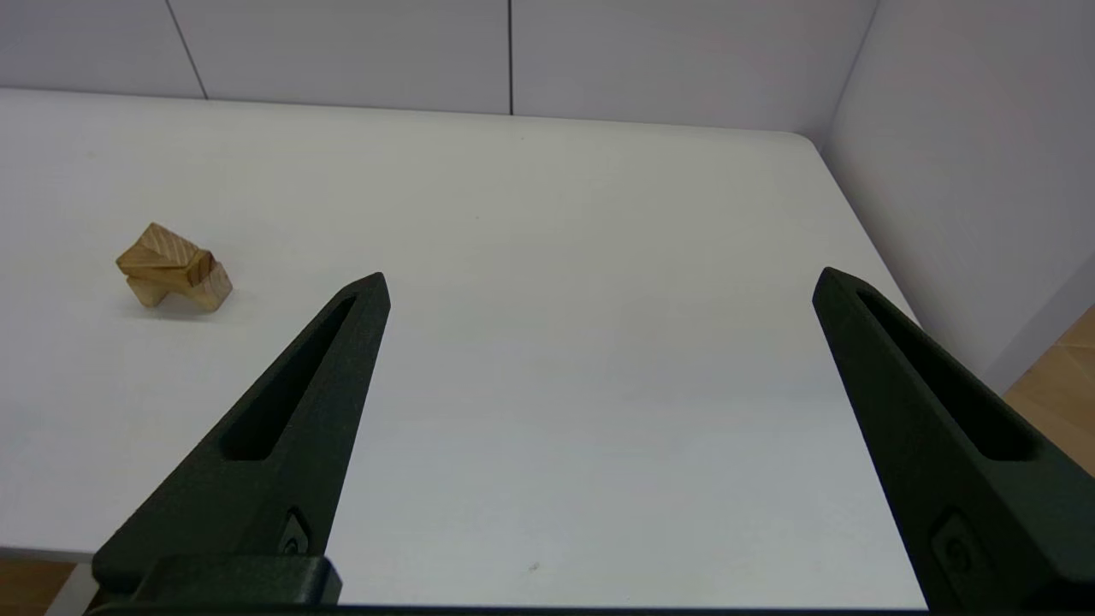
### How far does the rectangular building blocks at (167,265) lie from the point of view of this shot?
40.6 centimeters

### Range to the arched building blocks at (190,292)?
41.5 centimeters

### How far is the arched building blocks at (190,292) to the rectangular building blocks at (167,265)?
2.4 centimeters

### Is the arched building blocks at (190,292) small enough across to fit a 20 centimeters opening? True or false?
true

